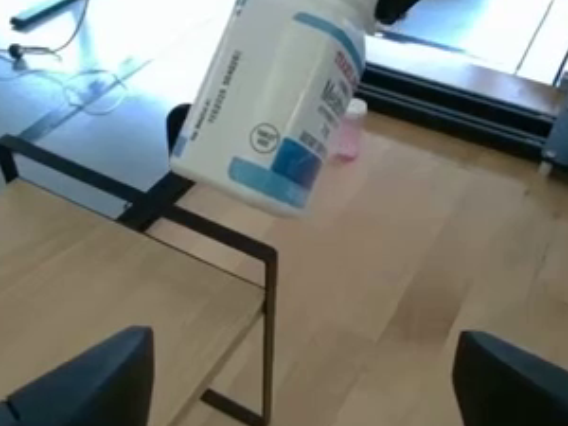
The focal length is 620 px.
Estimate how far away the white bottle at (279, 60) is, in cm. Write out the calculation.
Physical span ≈ 4.7 cm
Endpoints: (222, 36), (353, 92)
Apparent span = √((353 - 222)² + (92 - 36)²) = 142 px
Distance from the camera = focal length × physical span / apparent span = 620 × 4.7 / 142 = 20.5 cm
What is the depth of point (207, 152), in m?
0.19
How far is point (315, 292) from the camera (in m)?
0.55
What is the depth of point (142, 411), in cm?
9.8
